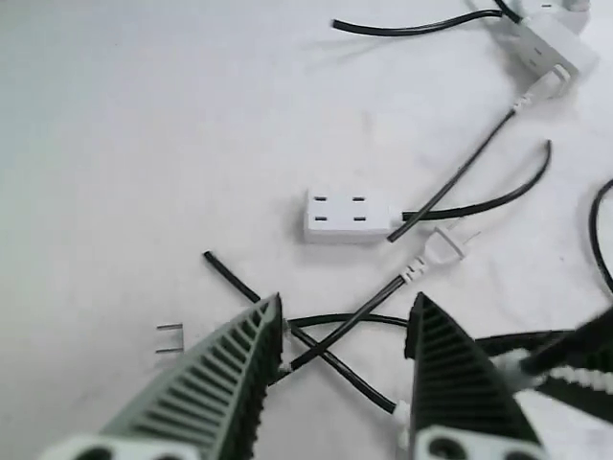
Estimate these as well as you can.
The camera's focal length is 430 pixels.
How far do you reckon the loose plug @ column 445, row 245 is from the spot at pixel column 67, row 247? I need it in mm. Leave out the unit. 230
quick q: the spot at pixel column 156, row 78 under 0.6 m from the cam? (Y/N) Y
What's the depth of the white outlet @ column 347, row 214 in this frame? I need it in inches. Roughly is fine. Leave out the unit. 10
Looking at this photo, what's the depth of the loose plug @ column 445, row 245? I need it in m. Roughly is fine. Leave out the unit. 0.26
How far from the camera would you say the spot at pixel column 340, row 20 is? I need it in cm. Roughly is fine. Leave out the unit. 33
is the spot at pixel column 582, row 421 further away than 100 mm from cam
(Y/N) Y
